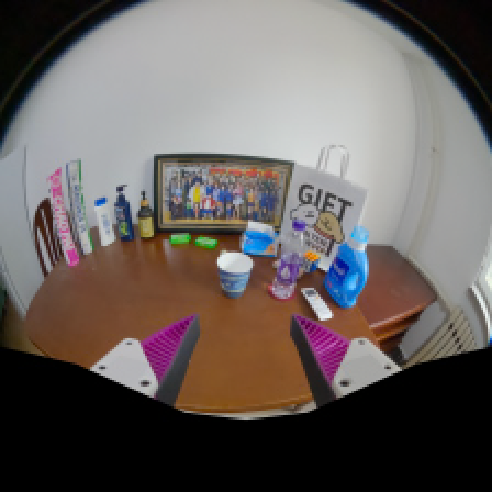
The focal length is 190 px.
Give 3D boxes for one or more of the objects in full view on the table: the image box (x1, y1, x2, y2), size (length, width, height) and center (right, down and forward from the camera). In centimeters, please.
- white remote control: [301, 288, 332, 321], [12.6, 4.7, 2.3], [20.6, 17.3, 52.3] cm

